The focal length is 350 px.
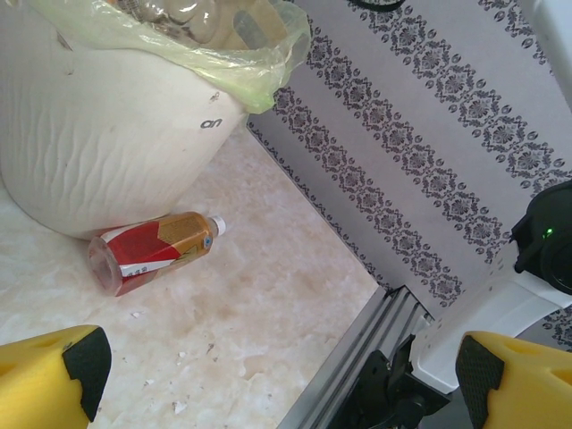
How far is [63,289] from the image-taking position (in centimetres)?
39.0

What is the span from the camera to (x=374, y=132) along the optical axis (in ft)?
2.334

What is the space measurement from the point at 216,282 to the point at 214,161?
0.833 feet

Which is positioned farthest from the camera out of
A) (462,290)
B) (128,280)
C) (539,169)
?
(462,290)

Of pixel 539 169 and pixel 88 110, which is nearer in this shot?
pixel 88 110

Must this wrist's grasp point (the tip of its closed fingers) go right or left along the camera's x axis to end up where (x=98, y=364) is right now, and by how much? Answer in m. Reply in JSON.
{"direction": "left", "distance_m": 0.047}

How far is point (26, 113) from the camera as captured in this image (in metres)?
0.305

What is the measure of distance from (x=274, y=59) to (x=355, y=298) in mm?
481

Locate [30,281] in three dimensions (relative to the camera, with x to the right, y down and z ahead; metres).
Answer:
(-0.269, 0.070, 0.376)

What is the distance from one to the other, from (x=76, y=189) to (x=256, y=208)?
0.336 m

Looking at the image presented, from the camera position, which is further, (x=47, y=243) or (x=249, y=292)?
(x=249, y=292)

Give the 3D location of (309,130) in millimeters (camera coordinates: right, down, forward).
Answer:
(67, -196, 791)

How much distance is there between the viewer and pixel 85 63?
0.814 ft

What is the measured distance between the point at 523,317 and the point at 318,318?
0.308 m

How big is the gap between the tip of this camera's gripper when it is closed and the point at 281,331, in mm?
451

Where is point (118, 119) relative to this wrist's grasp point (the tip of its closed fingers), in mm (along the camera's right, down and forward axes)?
(-134, -115, 194)

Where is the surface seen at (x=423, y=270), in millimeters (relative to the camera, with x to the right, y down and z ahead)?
(304, 112, 743)

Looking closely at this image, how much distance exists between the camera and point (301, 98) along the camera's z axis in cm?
77.8

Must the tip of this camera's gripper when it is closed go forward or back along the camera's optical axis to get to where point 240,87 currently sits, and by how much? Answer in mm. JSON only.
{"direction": "forward", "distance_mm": 202}

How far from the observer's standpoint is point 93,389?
87mm

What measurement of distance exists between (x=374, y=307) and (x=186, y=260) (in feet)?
1.321

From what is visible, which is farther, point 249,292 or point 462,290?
point 462,290

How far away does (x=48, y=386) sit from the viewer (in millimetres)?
71

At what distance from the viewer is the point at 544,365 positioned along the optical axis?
0.232 feet

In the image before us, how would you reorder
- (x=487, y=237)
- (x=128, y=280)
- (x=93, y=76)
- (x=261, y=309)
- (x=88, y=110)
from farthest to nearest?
(x=487, y=237) → (x=261, y=309) → (x=128, y=280) → (x=88, y=110) → (x=93, y=76)

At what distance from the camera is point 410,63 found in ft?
2.078

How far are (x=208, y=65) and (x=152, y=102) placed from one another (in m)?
0.055
